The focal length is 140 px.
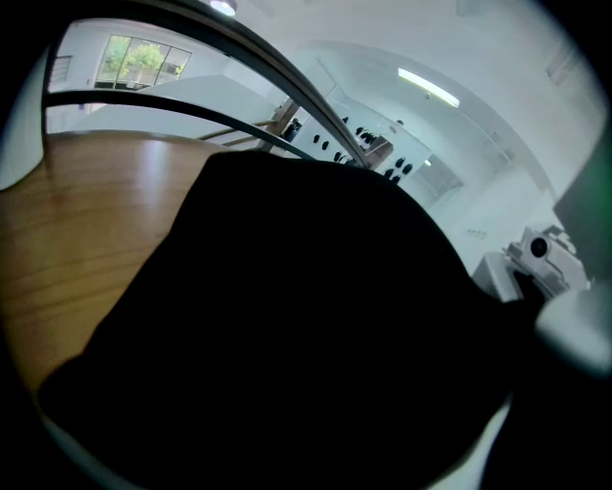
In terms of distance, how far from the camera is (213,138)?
119.1cm

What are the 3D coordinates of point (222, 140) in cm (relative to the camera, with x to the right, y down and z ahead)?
(-104.2, -118.7, 128.4)

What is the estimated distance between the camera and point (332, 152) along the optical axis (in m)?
3.099

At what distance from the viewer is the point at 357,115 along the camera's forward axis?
8.615 feet

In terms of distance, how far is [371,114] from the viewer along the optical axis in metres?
2.477

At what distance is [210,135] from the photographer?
1.131m

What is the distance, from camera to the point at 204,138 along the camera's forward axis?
1.103 metres

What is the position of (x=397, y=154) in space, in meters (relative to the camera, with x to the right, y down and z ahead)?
(1.789, -1.890, 2.523)

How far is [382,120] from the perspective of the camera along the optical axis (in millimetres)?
2406

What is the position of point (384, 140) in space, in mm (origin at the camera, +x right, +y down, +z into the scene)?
(612, -881, 1000)

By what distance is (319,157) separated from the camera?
3.253 m

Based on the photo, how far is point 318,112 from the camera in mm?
448
